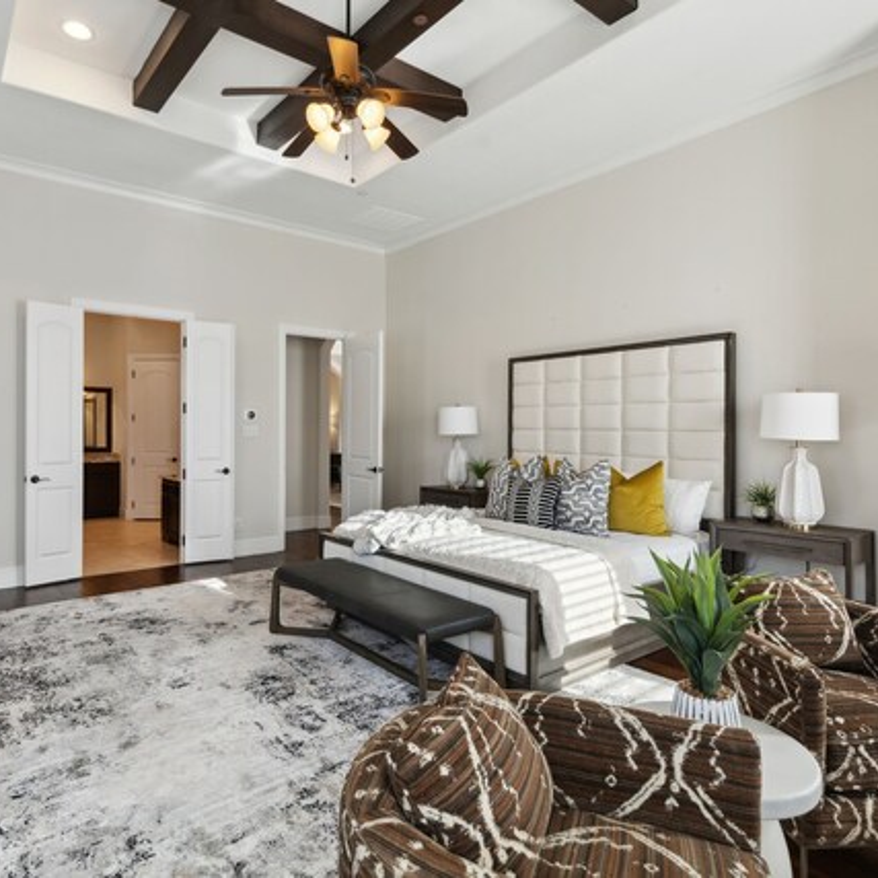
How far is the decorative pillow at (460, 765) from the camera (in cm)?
108.6
